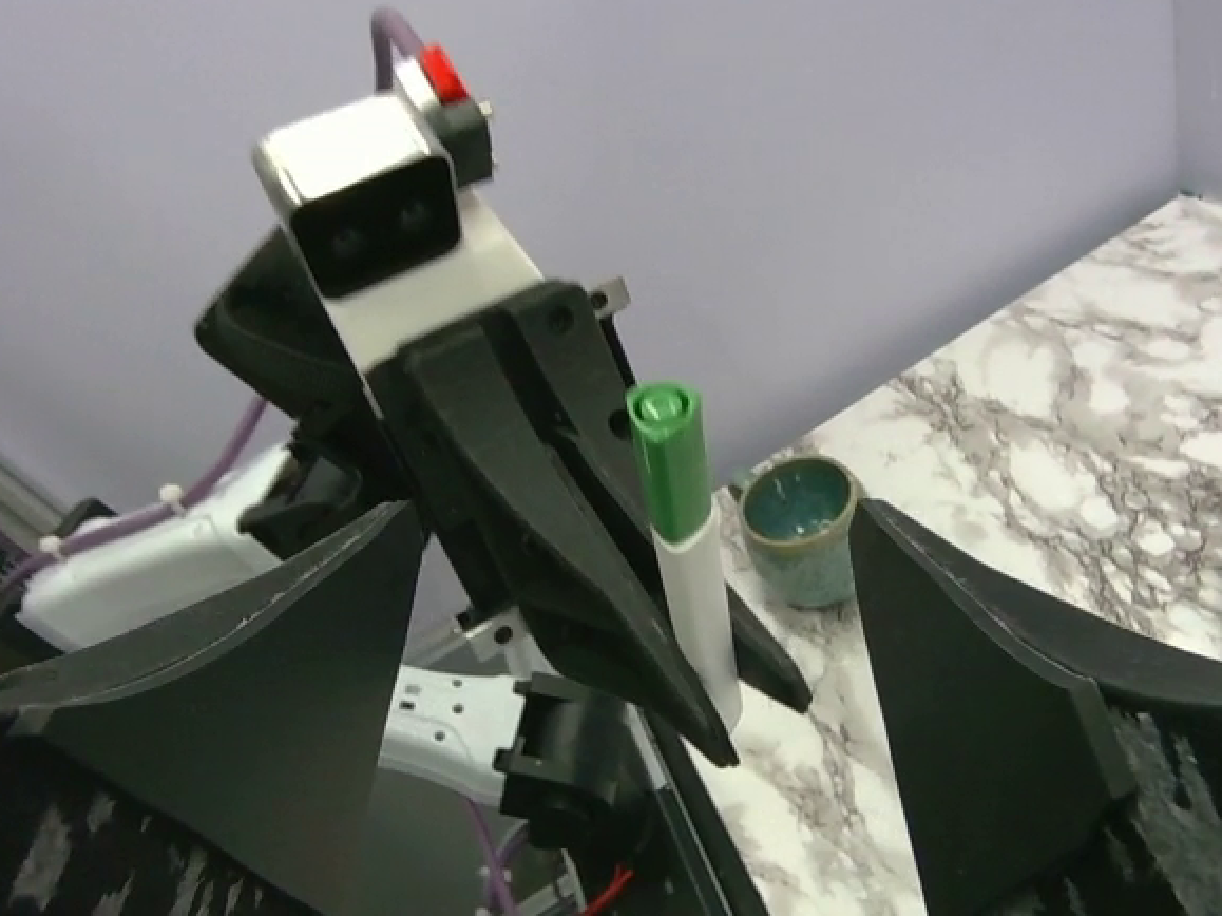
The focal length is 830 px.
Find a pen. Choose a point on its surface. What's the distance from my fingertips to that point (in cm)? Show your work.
Where the fingertips would meet: at (632, 524), depth: about 14.9 cm
Pen: at (663, 410), depth: about 13.4 cm
Ahead = object depth - fingertip depth = 13.4 - 14.9 = -1.5 cm
Right of the fingertips: about 0.6 cm
Down from the fingertips: about -2.0 cm
Total distance = sqrt(ahead^2 + right^2 + down^2) = sqrt((-1.5)^2 + 0.6^2 + (-2.0)^2) = 2.6 cm
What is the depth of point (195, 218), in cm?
55.6
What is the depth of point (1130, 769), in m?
0.059
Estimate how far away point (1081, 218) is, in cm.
84.8
